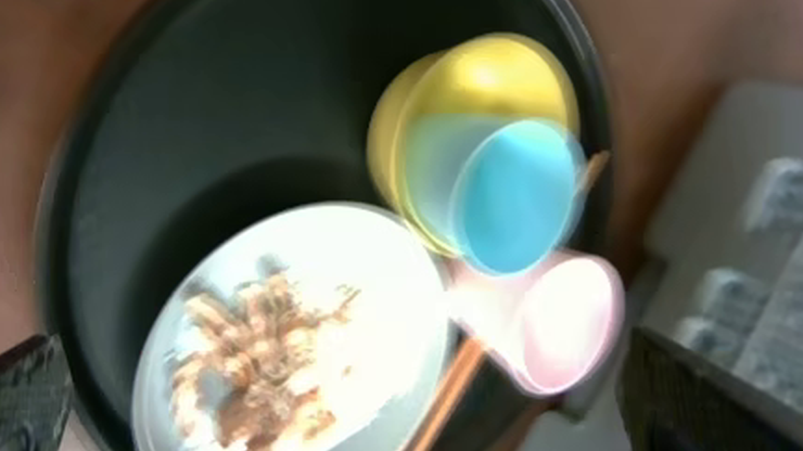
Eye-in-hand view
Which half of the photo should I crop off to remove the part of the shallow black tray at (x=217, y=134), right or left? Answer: left
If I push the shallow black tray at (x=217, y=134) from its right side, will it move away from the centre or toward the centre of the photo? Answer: away from the centre
